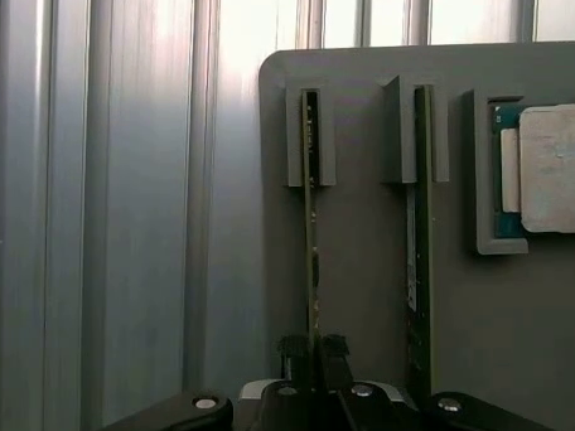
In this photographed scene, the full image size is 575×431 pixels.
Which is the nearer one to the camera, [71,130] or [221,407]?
[221,407]

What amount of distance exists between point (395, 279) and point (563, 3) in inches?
4.78

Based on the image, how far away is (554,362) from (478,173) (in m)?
0.078

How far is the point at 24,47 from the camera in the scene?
18.2cm

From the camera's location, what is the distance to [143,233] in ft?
0.616

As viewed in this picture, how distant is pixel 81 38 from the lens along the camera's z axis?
0.182 m

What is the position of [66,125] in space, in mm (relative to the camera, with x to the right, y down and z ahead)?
(-84, -34, 185)

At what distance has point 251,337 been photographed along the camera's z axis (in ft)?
0.624

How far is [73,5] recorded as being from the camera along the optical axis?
18.2cm

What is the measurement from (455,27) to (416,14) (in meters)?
0.015

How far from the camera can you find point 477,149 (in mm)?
171

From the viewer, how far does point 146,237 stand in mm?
188

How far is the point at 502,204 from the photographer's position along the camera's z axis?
0.171 metres

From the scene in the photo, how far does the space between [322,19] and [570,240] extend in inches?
4.80

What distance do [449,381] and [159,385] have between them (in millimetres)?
109

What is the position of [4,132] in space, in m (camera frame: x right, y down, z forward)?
(-0.108, -0.032, 0.184)

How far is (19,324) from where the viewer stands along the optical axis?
0.189 metres

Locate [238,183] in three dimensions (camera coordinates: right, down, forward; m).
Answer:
(-0.018, -0.012, 0.186)

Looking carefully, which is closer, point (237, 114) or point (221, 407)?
point (221, 407)

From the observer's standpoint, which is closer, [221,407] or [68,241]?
[221,407]

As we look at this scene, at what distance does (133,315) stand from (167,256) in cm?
2.6
